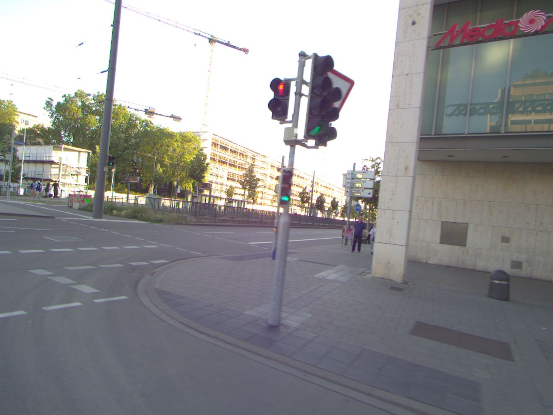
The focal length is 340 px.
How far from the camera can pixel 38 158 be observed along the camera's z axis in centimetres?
5676

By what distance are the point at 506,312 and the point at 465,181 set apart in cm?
800

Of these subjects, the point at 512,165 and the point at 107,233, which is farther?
the point at 512,165

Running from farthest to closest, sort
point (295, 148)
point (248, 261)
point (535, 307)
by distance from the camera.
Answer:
point (248, 261) → point (535, 307) → point (295, 148)

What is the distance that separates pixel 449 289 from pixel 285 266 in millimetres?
6583

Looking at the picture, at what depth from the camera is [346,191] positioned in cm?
2234

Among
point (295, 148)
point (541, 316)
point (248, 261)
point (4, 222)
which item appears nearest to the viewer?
point (295, 148)

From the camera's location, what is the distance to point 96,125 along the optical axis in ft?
216

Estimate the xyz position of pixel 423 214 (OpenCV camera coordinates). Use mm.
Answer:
(6180, 308, 14708)

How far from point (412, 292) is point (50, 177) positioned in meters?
62.3

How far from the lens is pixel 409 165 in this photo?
9501mm

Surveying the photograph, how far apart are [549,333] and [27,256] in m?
10.2

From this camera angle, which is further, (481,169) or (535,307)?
(481,169)

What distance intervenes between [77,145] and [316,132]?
72186mm

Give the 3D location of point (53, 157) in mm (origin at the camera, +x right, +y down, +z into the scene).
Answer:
(-37076, -8003, 55183)

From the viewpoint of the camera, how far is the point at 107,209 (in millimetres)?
22452

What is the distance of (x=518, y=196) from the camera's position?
13.4 m

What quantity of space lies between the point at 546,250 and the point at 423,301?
28.6ft

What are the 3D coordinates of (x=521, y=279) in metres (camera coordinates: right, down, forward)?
(8.91, 2.52, 12.80)

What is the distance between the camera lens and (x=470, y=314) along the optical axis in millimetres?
6681

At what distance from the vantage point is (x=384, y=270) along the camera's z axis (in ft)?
31.6

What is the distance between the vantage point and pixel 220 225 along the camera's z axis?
976 inches

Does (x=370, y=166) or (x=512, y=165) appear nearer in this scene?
(x=512, y=165)
